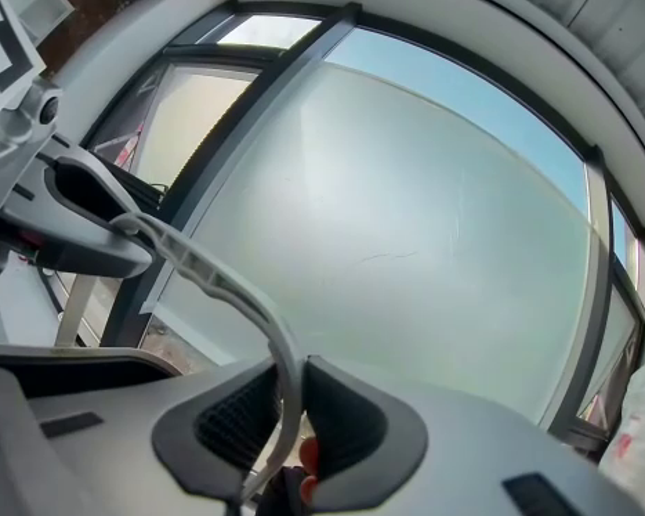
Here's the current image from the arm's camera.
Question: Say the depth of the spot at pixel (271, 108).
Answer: roughly 67 cm

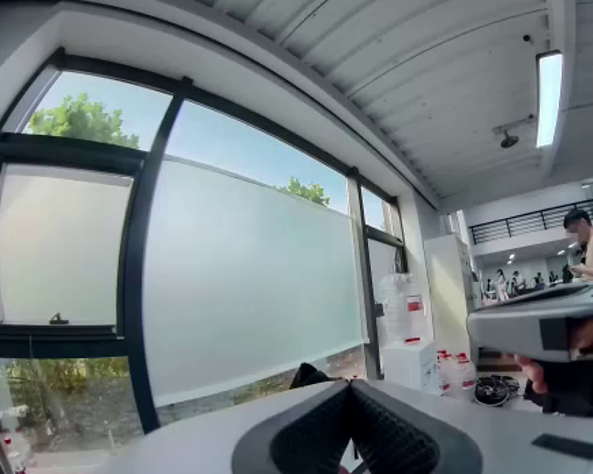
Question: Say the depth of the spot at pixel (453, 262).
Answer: roughly 184 cm

